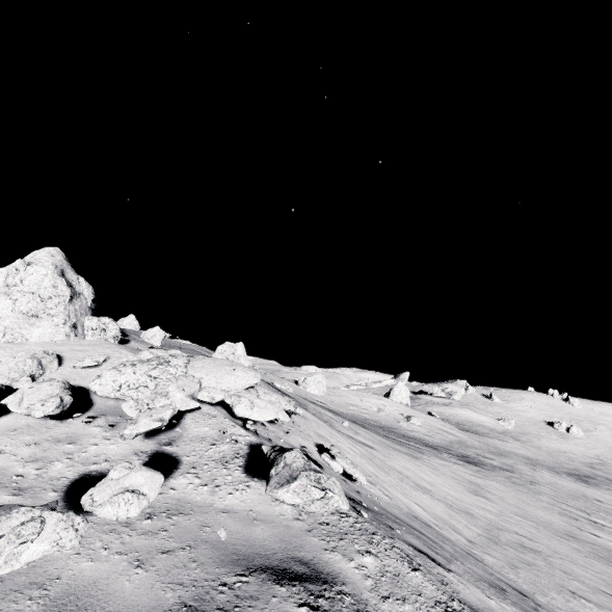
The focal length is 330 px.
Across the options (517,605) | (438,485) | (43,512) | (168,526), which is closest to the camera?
(43,512)

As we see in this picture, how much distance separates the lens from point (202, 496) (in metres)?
4.22

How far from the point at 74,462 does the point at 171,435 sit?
50.8 inches

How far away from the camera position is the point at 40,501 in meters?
3.58

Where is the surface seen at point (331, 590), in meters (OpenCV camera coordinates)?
(0.23, 2.52, 3.00)

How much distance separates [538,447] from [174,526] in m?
94.8

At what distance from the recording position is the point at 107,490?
2534 mm

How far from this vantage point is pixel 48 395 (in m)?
4.67

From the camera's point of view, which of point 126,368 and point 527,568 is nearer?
point 126,368

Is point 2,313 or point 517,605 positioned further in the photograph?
point 2,313

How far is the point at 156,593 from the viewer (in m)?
2.61

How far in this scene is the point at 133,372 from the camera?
6165 mm

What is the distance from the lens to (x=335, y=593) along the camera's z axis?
298 cm

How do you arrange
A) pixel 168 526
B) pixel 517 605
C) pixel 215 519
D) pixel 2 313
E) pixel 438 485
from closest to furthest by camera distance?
1. pixel 168 526
2. pixel 215 519
3. pixel 517 605
4. pixel 2 313
5. pixel 438 485

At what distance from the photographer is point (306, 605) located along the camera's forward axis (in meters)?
2.75

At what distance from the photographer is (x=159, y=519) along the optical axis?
3.63 metres

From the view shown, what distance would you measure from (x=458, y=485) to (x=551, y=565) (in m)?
5.69

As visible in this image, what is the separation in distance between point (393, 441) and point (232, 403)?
63.1 ft

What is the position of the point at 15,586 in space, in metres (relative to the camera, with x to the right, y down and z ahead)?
(-2.15, 2.08, 2.44)

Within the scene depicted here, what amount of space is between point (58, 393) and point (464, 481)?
66.1 ft

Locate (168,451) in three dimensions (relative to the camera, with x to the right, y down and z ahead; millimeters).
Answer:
(-2034, 2156, 4907)

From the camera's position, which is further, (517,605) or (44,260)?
(44,260)

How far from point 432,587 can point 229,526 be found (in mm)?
2252
